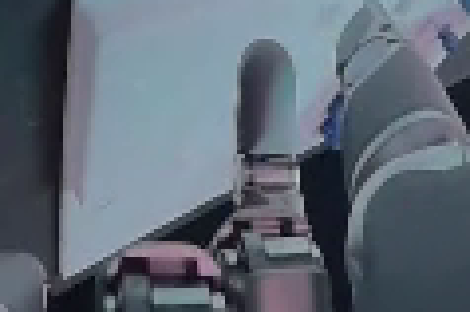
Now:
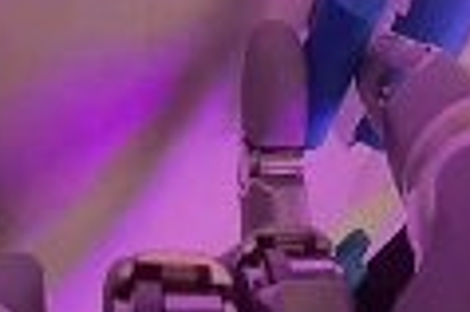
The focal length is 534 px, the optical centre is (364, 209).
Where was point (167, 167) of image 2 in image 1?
out of view
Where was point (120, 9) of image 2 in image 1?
out of view
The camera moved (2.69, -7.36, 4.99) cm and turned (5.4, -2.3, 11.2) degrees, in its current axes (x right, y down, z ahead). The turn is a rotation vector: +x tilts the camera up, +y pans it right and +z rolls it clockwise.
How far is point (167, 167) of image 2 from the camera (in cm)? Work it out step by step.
In image 1: out of view, so can't triangulate
Estimated depth ≈ 13.6 cm
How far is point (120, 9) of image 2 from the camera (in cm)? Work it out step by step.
In image 1: out of view, so can't triangulate
Estimated depth ≈ 9.2 cm
